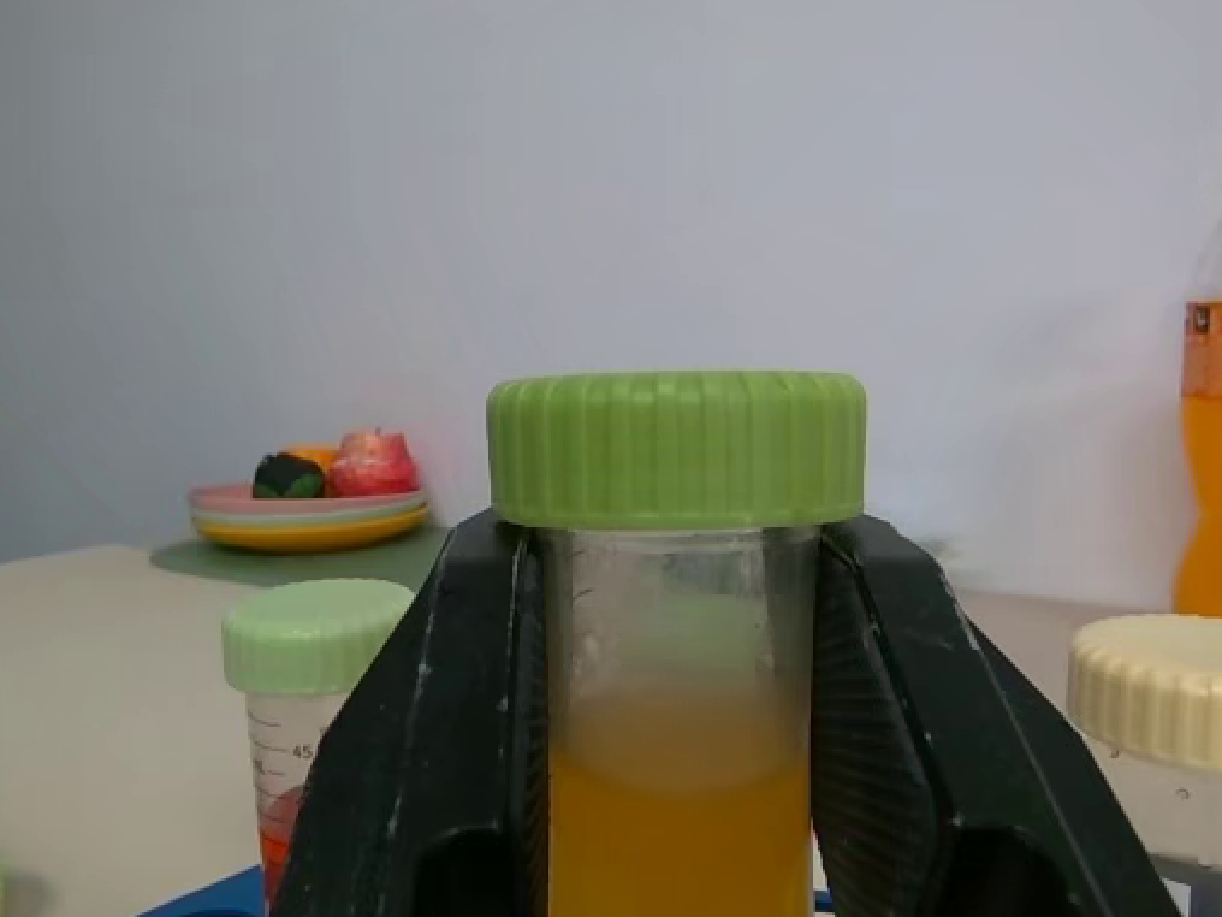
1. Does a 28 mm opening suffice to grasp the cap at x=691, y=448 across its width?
yes
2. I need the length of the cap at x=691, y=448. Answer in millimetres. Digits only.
32
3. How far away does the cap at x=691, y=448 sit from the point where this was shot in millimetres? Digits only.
74
